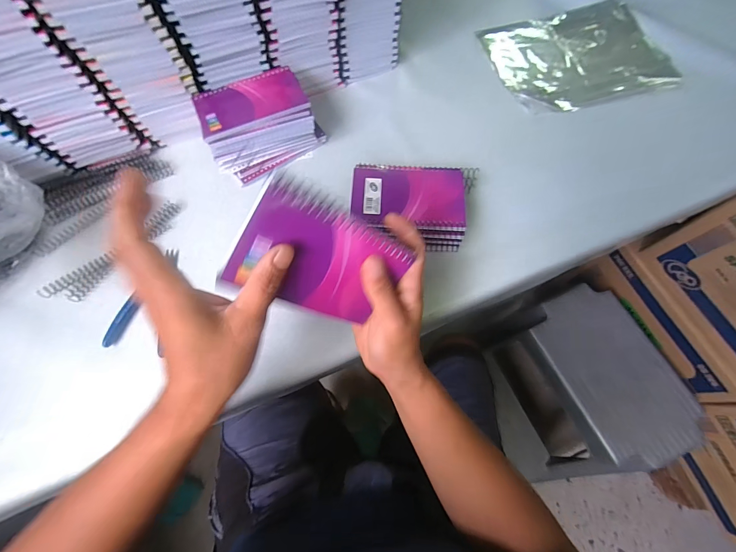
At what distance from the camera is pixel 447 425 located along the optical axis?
0.896 ft

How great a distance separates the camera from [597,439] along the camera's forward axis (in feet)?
2.24

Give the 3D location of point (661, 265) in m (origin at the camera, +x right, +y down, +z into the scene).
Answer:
(0.649, -0.022, 0.716)

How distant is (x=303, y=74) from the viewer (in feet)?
1.52

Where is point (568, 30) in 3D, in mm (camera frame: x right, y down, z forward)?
(331, -406, 535)

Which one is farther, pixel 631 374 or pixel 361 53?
pixel 631 374

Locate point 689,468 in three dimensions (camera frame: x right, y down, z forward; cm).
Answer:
(79.5, 47.6, 80.0)

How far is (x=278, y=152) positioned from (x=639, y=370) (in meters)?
0.84

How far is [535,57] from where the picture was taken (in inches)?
20.87

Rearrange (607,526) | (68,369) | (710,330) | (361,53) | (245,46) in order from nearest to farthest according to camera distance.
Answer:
(68,369), (245,46), (361,53), (710,330), (607,526)

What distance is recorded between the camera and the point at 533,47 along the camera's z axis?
536 millimetres

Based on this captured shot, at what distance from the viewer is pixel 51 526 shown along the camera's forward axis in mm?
205

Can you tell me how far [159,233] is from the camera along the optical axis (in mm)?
406

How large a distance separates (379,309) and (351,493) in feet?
0.87

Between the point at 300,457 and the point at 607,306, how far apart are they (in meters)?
0.74

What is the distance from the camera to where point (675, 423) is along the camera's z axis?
0.67 meters

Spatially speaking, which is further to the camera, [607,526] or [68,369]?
[607,526]

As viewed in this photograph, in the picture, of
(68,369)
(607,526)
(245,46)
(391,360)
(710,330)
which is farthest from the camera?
(607,526)

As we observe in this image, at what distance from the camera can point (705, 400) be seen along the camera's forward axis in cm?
72.0

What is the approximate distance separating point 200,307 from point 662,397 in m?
0.90

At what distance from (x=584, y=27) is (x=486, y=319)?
0.68m

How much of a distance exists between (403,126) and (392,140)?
32 millimetres

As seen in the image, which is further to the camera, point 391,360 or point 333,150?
point 333,150
